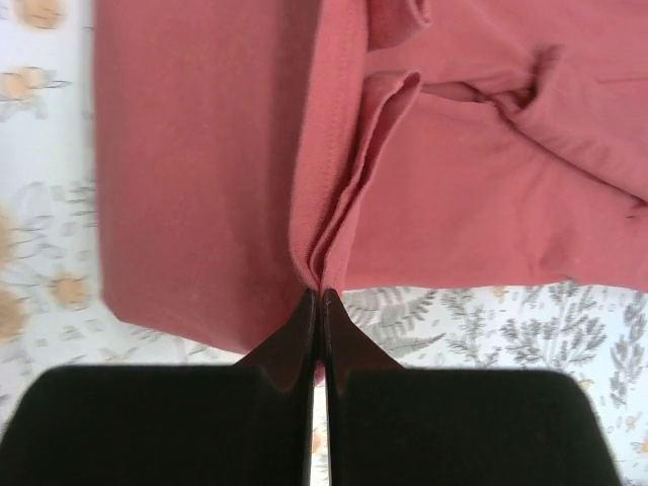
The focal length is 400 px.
Q: How far back from the lens is the spot at pixel column 96, row 161? In mm, please.
A: 200mm.
Q: Straight-line distance, the spot at pixel column 545, row 261 to the spot at pixel column 82, row 19? In mm, please.
A: 320mm.
Q: The spot at pixel column 75, row 155 is how far from the camera? In mm, please.
A: 201mm.
Q: Need the farther of the spot at pixel column 242, row 232 and the spot at pixel column 348, row 309 from the camera.
A: The spot at pixel column 348, row 309.
Q: Depth to the spot at pixel column 120, row 76, please. In mm, please.
A: 191mm.
